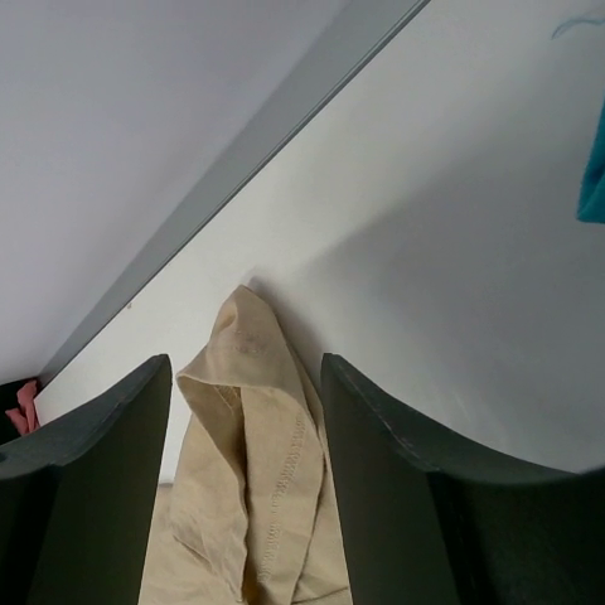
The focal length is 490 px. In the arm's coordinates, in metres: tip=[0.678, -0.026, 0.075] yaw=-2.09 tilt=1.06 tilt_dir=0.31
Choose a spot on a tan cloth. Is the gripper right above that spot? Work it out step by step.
Tan cloth: pixel (245, 528)
Going straight down, the gripper lands at: (364, 333)
Gap right in the picture ≈ -0.049 m
Gap up in the picture ≈ -0.108 m
Picture right, in the arm's axes = (cos(yaw), sin(yaw)) = (cos(-2.09), sin(-2.09)) = (-0.496, -0.868)
Picture up, in the arm's axes = (-sin(yaw), cos(yaw)) = (0.868, -0.496)
Move = gap right * picture right + gap up * picture up = -0.049 * (-0.496, -0.868) + (-0.108) * (0.868, -0.496) = (-0.069, 0.096) m
New position = tip + move = (0.678, -0.026) + (-0.069, 0.096) = (0.609, 0.070) m
Distance to move = sqrt((-0.069)^2 + 0.096^2) = 0.118 m
Lined up (within 0.02 m)? 0.118 >= 0.02, so no
